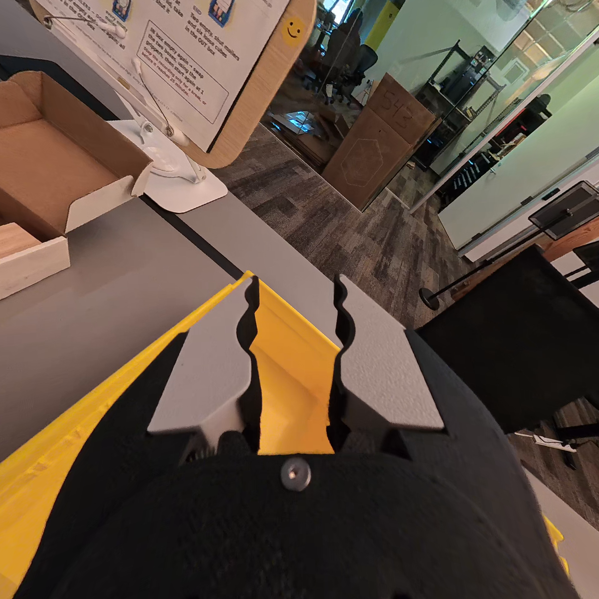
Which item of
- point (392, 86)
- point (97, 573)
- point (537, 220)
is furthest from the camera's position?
point (392, 86)

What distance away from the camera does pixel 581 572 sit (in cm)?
49.8

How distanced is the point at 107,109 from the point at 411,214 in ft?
12.36

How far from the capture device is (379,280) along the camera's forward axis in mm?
2113

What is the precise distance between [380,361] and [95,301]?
353 mm

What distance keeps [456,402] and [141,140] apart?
0.63 m

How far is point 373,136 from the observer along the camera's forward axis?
2.25 meters

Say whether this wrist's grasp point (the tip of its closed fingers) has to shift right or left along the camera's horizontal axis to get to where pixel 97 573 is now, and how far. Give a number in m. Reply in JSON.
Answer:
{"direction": "left", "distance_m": 0.030}

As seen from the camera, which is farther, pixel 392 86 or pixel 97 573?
pixel 392 86

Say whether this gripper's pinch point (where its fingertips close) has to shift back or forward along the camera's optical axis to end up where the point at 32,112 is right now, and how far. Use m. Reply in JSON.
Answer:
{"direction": "forward", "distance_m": 0.149}

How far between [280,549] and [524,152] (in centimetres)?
484.2

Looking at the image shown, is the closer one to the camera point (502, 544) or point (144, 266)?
point (502, 544)

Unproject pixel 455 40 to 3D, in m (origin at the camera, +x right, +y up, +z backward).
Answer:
(2.656, 4.401, -4.274)

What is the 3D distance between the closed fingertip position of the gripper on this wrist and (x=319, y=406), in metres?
0.29

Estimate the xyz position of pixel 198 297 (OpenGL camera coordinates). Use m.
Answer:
(-0.151, 0.003, -0.376)

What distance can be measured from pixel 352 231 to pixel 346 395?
2.44 meters

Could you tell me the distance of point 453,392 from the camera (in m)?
0.07

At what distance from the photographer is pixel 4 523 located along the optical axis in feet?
0.59

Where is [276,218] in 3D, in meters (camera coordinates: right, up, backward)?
(-0.165, 0.593, -1.834)

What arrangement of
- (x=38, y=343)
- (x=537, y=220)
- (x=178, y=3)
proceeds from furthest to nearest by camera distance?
(x=537, y=220) → (x=178, y=3) → (x=38, y=343)

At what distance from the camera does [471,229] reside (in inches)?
142.80

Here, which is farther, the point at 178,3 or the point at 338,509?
the point at 178,3

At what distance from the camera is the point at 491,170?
3668 mm

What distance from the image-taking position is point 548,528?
0.40m

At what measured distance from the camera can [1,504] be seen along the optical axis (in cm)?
16.1

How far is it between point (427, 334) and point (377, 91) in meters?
2.31

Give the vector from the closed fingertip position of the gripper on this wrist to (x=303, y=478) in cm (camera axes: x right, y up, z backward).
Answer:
(0.2, -5.0, 10.2)
